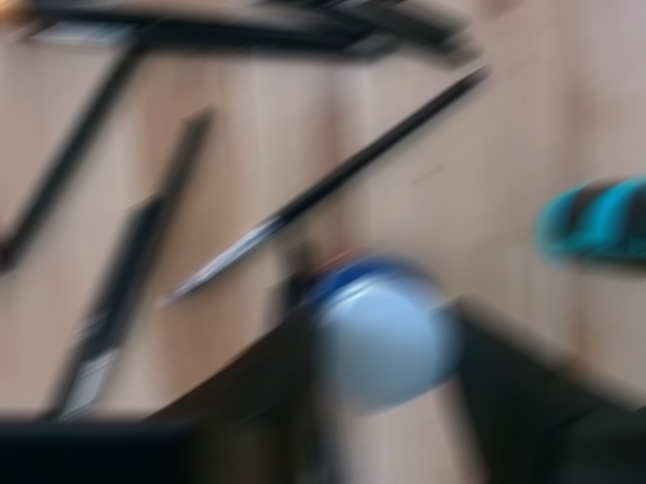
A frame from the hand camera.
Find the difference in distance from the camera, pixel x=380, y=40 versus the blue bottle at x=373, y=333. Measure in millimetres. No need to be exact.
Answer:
Subtracting the depth of the blue bottle at x=373, y=333 from that of pixel x=380, y=40 gives 96 millimetres.
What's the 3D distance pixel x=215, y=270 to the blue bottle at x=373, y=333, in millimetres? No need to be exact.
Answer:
Measured point to point, pixel x=215, y=270 and the blue bottle at x=373, y=333 are 111 millimetres apart.
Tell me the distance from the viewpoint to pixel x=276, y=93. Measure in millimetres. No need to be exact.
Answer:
The estimated depth of pixel x=276, y=93 from the camera is 190 millimetres.
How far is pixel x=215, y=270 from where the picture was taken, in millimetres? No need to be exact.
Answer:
The scene depth at pixel x=215, y=270 is 190 millimetres.
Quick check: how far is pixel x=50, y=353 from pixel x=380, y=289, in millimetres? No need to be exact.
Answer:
Measured point to point, pixel x=50, y=353 and pixel x=380, y=289 are 163 millimetres apart.
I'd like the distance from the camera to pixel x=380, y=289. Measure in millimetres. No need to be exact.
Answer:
Pixel x=380, y=289 is at a depth of 94 millimetres.
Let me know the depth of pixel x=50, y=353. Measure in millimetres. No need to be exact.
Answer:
Pixel x=50, y=353 is at a depth of 193 millimetres.
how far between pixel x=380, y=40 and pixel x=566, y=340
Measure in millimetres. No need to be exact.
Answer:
The distance of pixel x=380, y=40 from pixel x=566, y=340 is about 149 millimetres.
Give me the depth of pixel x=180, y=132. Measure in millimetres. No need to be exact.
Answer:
Pixel x=180, y=132 sits 191 millimetres from the camera.
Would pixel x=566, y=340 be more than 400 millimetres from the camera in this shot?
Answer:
Nope.
